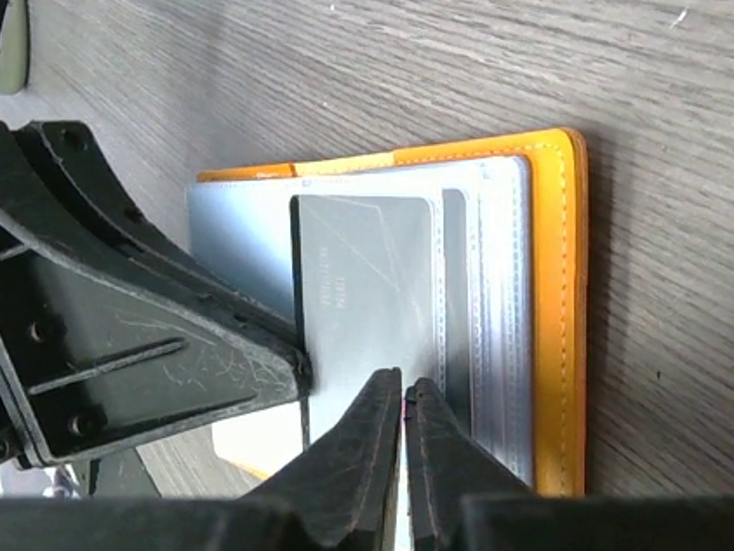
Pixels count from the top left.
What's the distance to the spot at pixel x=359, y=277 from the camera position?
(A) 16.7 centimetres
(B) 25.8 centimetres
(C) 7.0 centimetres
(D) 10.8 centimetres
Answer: (A)
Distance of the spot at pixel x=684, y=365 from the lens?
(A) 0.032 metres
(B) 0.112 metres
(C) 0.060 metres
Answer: (B)
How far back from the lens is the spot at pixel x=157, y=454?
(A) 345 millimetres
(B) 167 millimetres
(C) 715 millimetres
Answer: (A)
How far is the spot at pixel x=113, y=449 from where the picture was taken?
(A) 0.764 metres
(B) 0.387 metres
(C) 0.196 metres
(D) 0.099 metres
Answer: (C)
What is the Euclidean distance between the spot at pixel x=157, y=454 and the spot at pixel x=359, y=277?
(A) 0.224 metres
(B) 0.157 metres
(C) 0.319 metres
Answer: (A)
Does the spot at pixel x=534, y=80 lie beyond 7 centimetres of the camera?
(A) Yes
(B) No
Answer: (A)
